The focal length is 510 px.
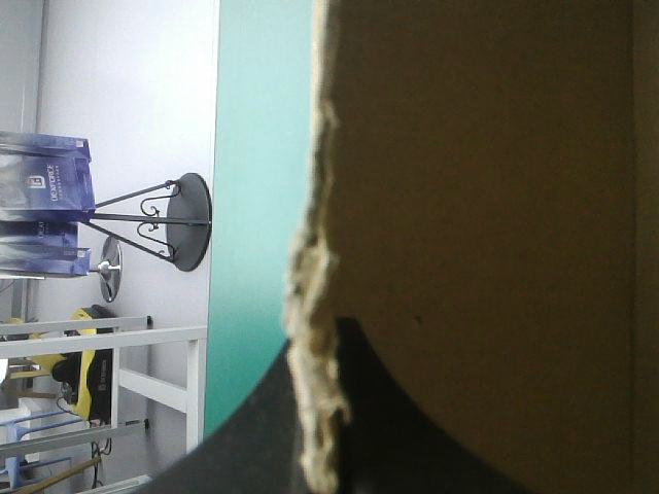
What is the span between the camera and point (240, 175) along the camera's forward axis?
22.88 inches

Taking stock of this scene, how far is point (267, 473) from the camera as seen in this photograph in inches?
2.41

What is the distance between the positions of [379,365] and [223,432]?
0.032 metres

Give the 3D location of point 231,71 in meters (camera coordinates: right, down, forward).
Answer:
(-0.114, -0.181, 0.616)

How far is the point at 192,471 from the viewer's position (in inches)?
2.45

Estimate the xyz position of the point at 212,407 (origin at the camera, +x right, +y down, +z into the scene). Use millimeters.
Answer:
(-131, 216, 595)

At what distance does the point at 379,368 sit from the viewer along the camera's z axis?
0.092 meters

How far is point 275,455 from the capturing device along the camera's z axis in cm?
6.6

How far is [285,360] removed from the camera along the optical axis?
95mm

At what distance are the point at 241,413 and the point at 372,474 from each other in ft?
0.081

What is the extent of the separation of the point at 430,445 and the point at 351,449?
0.035 ft

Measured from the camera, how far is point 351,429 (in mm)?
74

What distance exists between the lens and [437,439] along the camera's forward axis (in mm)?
71

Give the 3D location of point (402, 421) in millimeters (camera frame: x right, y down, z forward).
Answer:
(11, 30, 75)

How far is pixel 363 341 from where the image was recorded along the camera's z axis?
10.3 centimetres
